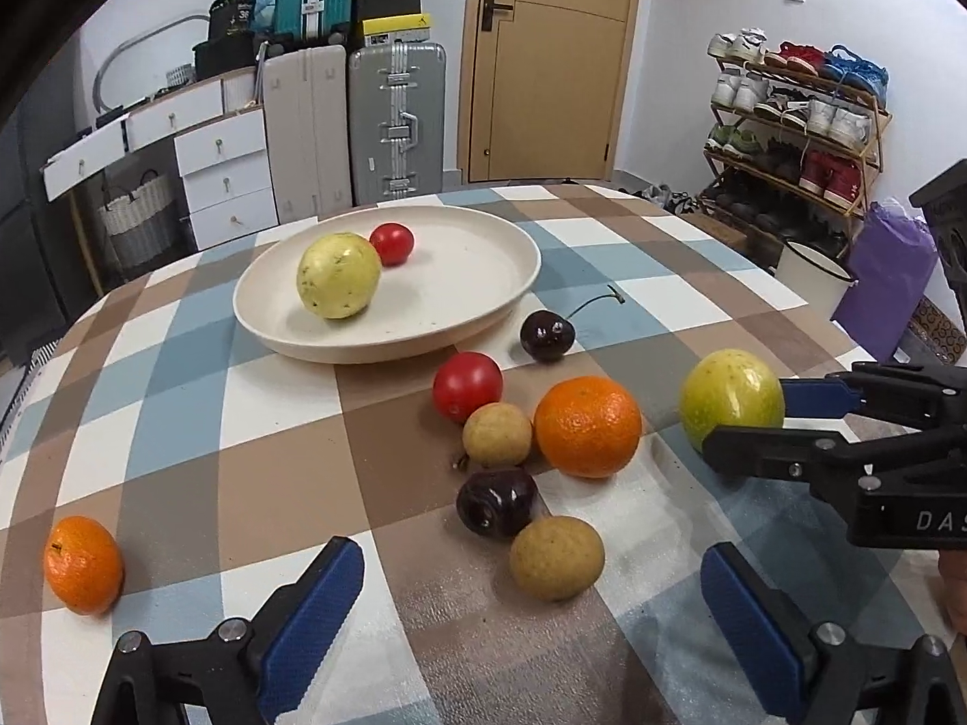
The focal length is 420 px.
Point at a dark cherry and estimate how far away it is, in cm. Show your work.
Pixel: (496, 502)
Edge pixels: (456, 509), (536, 501)
Span in the image = √((536 − 456)² + (509 − 501)²) = 80 px
Real span ≈ 3.2 cm
Distance = focal length × real span / span in the image = 420 × 3.2 / 80 = 16.8 cm
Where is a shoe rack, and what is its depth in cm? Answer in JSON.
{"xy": [793, 131], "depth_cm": 113.3}
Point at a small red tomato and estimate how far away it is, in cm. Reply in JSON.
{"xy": [391, 244], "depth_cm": 30.7}
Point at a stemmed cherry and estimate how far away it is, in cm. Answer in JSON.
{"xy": [547, 336], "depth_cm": 24.6}
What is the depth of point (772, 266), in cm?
153.8
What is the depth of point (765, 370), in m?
0.19
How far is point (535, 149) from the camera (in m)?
2.29
